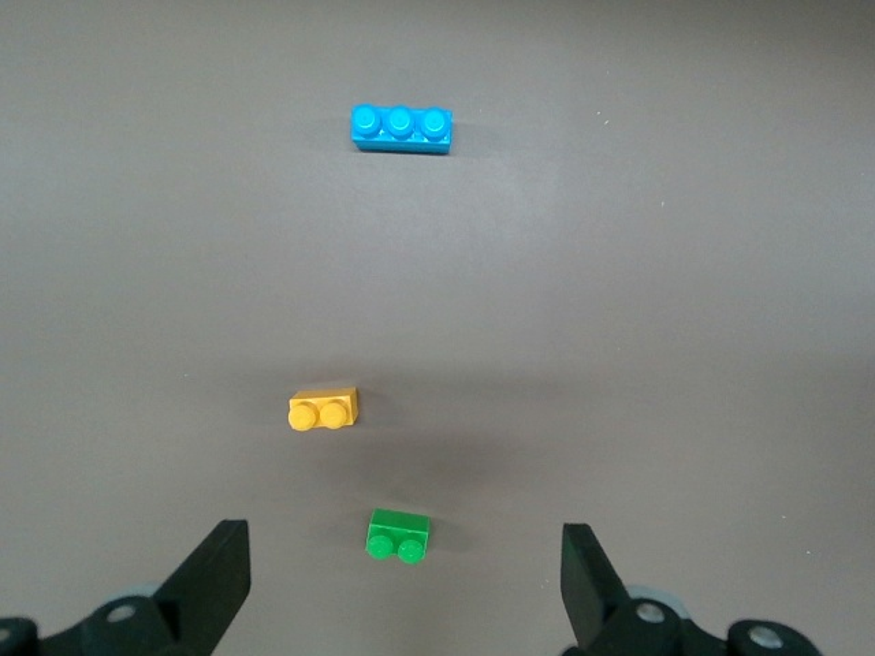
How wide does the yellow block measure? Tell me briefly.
The breadth of the yellow block is about 1.5 in.
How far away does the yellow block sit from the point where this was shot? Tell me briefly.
The camera is separated from the yellow block by 20.8 in.
